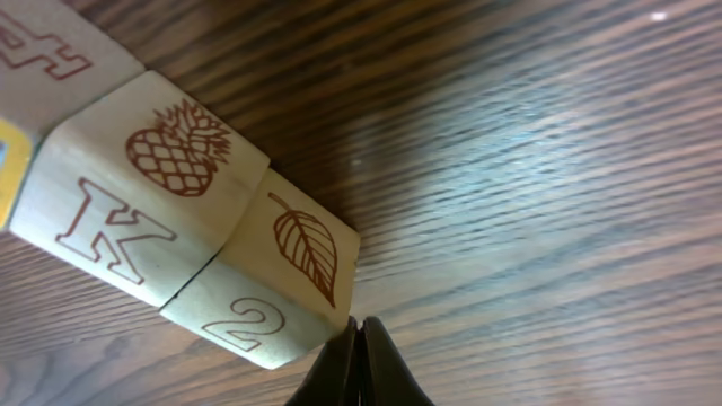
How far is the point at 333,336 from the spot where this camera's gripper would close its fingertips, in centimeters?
1.8

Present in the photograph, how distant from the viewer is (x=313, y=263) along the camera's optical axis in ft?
0.270

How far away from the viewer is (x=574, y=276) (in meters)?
0.099

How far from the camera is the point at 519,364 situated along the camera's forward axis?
0.126 m

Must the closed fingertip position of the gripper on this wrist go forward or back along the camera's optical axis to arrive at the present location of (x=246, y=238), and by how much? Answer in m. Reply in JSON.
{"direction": "back", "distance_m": 0.021}

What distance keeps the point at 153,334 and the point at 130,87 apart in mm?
107

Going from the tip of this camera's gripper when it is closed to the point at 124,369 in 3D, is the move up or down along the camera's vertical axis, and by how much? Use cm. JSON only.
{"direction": "down", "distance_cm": 4.0}

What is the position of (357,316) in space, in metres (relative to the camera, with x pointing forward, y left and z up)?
(0.120, 0.000, -0.038)

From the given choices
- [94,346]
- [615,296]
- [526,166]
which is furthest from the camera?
[94,346]

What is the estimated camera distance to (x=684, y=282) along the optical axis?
9.6 centimetres

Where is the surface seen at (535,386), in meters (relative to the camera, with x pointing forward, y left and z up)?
(0.134, -0.065, -0.068)

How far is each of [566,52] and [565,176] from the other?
28 mm

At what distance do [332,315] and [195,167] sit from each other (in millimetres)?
41

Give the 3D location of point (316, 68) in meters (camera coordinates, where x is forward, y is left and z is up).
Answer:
(0.073, 0.008, 0.027)

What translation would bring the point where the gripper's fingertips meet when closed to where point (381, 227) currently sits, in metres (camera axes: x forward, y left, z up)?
(0.001, -0.007, 0.028)

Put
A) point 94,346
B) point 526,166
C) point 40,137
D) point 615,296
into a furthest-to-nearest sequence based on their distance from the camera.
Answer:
point 94,346 > point 615,296 > point 526,166 > point 40,137

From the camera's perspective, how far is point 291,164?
0.087 m

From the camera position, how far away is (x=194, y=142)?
0.244 ft

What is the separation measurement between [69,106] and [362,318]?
0.310ft

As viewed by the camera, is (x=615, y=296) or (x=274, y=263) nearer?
(x=274, y=263)

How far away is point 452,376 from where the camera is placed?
13.6 cm

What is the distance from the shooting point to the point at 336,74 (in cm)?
7.3

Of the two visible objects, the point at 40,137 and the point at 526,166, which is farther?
the point at 526,166

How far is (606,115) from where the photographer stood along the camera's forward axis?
0.072 meters

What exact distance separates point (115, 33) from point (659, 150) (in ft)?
0.373

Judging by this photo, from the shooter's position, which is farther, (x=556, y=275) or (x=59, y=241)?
(x=556, y=275)

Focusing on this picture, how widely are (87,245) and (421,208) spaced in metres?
0.071
